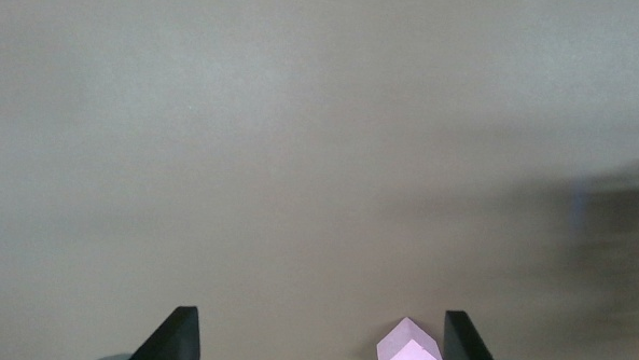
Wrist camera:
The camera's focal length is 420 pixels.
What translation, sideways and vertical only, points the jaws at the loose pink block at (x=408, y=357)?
89 mm right, then 209 mm down

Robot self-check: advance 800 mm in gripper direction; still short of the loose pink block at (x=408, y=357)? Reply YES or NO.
NO

